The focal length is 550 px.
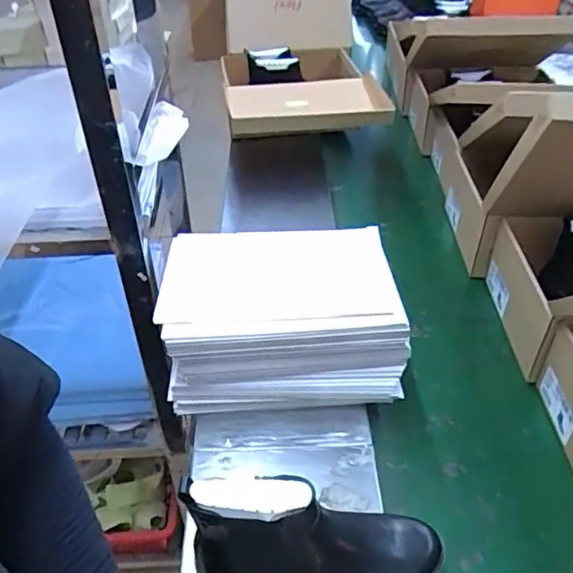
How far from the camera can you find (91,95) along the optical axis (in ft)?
1.937

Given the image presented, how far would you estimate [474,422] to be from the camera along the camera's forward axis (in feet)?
2.449

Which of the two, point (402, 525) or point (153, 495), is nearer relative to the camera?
point (402, 525)

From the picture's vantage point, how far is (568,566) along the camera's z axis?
60.2cm

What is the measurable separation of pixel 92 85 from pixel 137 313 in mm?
324

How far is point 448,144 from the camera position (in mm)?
1297

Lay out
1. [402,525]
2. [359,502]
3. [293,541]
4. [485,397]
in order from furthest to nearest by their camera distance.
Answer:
[485,397]
[359,502]
[402,525]
[293,541]

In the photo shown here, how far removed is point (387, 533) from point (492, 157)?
73.9 cm

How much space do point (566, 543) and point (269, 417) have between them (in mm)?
381

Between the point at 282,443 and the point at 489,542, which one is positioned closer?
the point at 489,542

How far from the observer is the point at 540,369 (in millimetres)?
798

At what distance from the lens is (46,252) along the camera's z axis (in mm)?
699

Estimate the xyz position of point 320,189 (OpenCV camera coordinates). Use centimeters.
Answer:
(7.9, -22.8, 131.8)

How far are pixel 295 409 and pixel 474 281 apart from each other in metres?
0.463

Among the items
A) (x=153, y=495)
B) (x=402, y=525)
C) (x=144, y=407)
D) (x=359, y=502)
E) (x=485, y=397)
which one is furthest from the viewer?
(x=153, y=495)

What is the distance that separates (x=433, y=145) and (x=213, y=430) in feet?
3.158

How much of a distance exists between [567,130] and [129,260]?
597 millimetres

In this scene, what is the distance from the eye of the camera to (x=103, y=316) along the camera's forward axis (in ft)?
3.241

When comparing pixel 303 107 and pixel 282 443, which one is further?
pixel 303 107

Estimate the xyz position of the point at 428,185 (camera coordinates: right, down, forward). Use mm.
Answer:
(340, -241, 1341)

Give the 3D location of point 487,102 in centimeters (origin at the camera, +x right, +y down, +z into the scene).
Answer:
(38.6, -35.3, 109.2)

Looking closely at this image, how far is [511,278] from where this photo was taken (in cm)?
96.1

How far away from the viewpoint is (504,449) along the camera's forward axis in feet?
2.320
